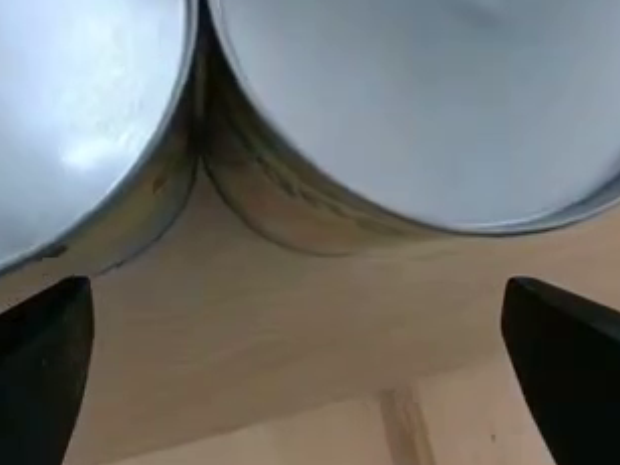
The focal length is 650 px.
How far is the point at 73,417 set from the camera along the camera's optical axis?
95 millimetres

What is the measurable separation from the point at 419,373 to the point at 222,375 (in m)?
0.054

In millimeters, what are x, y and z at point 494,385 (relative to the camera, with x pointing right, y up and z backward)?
(60, -50, -224)

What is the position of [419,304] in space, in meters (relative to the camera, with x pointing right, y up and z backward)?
(0.029, -0.019, -0.184)

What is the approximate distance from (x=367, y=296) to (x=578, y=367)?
92 mm

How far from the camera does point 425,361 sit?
0.605ft

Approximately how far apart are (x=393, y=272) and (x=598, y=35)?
99mm

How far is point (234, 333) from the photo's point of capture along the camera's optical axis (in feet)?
0.578

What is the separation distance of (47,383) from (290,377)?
10.0 centimetres

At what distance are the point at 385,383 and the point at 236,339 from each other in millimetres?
43

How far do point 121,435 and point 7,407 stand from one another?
4.03 inches

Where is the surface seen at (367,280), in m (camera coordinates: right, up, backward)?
(0.015, -0.013, -0.182)

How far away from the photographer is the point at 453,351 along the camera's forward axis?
185 mm

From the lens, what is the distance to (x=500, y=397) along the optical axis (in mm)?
225

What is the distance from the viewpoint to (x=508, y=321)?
0.367ft

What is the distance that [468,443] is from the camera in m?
0.222

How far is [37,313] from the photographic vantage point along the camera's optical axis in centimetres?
8.7

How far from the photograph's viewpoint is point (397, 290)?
183 millimetres
